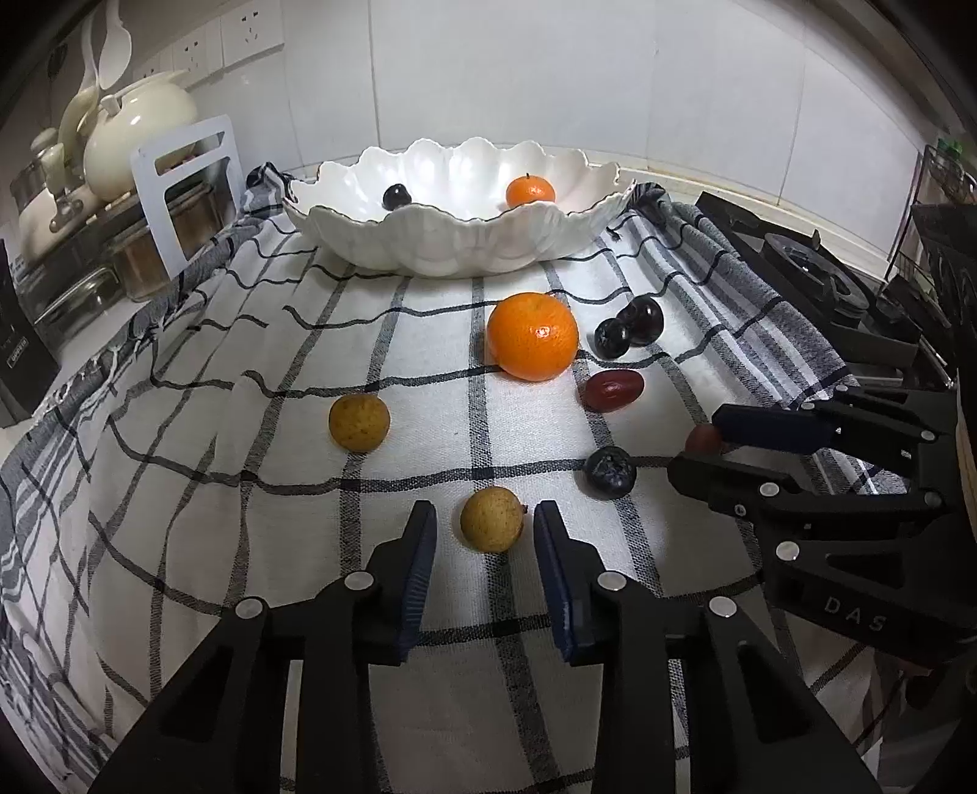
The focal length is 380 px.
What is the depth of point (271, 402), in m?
0.175
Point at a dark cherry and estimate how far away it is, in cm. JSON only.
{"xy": [612, 337], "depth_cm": 18.8}
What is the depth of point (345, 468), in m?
0.151
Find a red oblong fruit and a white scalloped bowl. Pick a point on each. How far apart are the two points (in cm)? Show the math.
Red oblong fruit: pixel (612, 389), depth ≈ 16.6 cm
White scalloped bowl: pixel (459, 229), depth ≈ 18.1 cm
Gap in the image plane ≈ 11.2 cm
Depth gap = 18.1 - 16.6 = 1.5 cm
Straight-line distance = sqrt(gap in the image plane^2 + depth gap^2) = sqrt(11.2^2 + 1.5^2) = 11.3 cm
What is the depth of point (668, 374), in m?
0.182
